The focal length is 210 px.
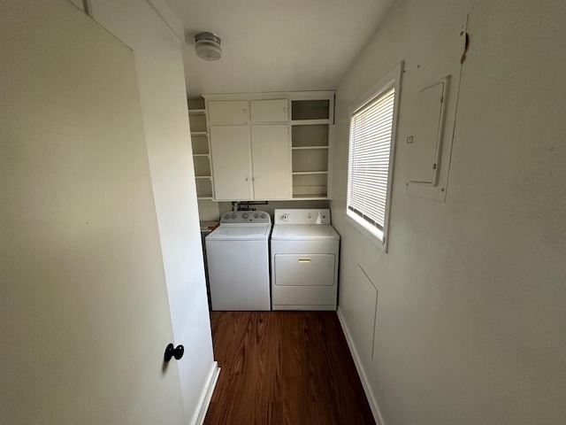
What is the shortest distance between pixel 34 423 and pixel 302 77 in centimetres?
236

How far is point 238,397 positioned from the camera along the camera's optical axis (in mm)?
1497

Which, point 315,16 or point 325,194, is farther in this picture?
point 325,194

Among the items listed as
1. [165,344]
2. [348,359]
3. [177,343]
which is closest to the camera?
[165,344]

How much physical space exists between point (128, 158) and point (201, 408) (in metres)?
1.58

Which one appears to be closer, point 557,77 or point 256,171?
point 557,77

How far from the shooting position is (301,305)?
234 cm

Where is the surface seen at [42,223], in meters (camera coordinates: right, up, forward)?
(-0.48, -0.02, 0.41)

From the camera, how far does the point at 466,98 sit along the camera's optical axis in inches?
24.8

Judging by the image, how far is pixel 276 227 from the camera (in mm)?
2559

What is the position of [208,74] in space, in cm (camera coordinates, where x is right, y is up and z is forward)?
(-66, 121, 182)

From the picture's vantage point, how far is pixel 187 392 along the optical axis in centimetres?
117

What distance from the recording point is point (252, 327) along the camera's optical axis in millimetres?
2154

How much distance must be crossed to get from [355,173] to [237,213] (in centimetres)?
161

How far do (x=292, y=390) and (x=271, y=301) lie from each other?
899 mm

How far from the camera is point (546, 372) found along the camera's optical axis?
1.42 feet

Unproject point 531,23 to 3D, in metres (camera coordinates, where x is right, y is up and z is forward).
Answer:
(0.55, 0.42, 0.46)

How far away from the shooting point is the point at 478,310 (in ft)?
1.95

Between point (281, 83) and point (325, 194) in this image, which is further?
point (325, 194)

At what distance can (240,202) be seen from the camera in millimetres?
2838

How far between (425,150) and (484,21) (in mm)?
373

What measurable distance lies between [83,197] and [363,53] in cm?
181

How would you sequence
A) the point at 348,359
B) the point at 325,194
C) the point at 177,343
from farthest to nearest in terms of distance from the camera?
the point at 325,194
the point at 348,359
the point at 177,343
